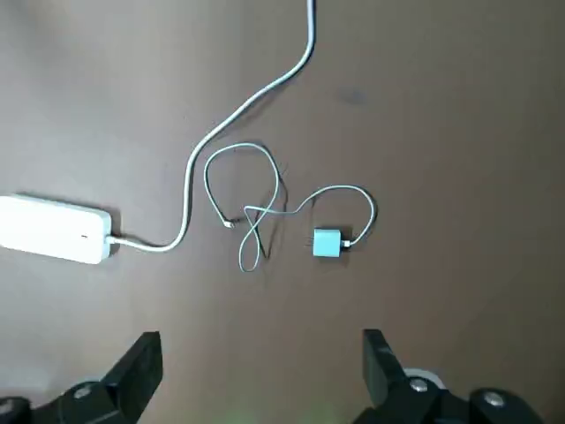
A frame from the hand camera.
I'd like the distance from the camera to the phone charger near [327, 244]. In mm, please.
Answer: Looks like 550 millimeters.
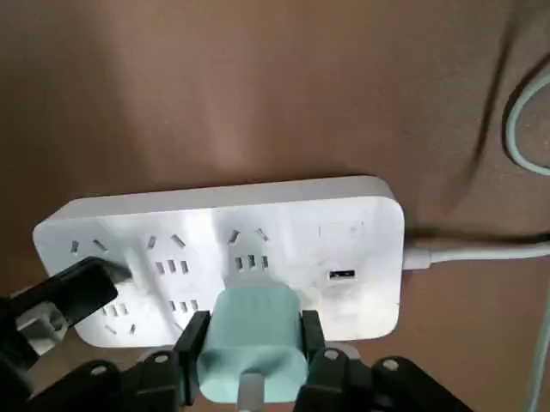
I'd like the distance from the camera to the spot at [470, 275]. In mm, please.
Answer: Looks like 198 millimeters.
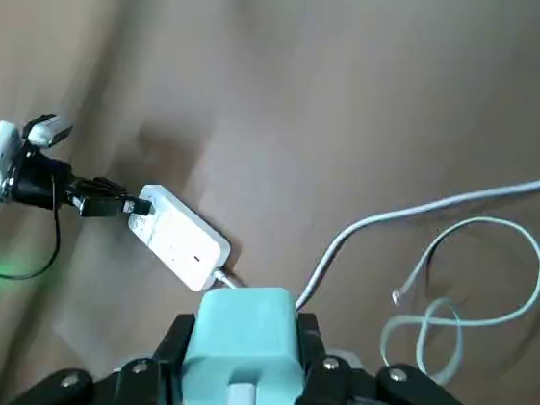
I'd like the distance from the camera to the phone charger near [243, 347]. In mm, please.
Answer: Looks like 129 millimeters.
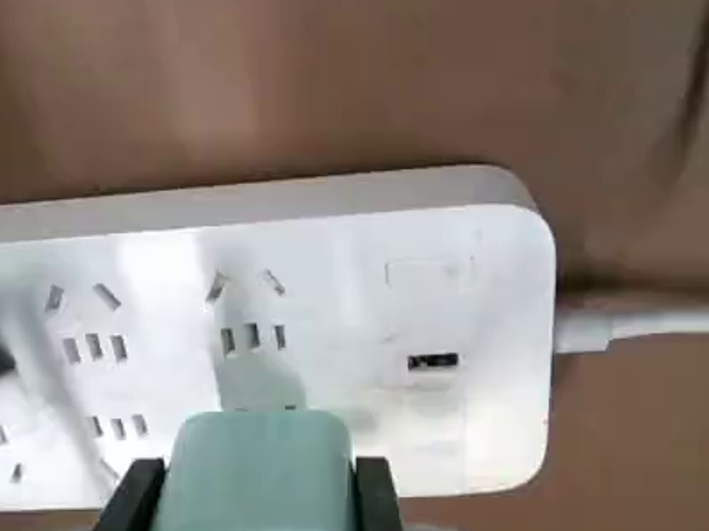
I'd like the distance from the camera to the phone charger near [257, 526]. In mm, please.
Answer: Looks like 127 millimeters.
